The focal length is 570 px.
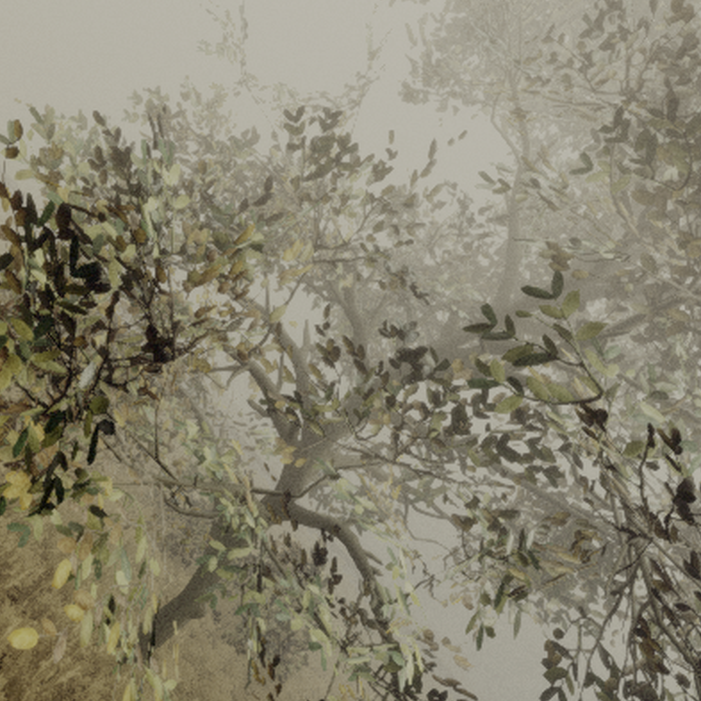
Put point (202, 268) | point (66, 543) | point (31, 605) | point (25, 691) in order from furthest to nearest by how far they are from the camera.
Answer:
point (31, 605)
point (25, 691)
point (202, 268)
point (66, 543)

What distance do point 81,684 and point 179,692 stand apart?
2993 millimetres

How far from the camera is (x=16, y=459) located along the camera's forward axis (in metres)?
3.67

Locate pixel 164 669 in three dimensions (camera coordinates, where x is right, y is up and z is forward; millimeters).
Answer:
(-1554, -2614, 4837)

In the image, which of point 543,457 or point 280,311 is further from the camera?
point 543,457

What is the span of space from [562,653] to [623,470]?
204cm

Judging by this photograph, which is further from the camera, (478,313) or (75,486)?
(478,313)

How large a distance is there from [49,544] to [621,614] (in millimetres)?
9641

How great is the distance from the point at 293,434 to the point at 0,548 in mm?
4487

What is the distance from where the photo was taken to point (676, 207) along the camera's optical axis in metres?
6.90

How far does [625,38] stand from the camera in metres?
5.35

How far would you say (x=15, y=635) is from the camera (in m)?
3.27

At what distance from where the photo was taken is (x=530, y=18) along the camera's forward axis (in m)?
11.4

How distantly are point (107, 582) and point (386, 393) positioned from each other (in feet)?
25.1

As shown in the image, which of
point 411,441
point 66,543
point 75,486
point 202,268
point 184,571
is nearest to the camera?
point 66,543

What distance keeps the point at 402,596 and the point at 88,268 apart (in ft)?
11.8

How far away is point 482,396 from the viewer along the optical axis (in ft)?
18.8

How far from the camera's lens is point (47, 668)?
288 inches

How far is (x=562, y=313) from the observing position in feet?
12.6

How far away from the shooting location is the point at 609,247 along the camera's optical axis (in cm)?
575

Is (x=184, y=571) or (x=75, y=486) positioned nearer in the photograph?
(x=75, y=486)
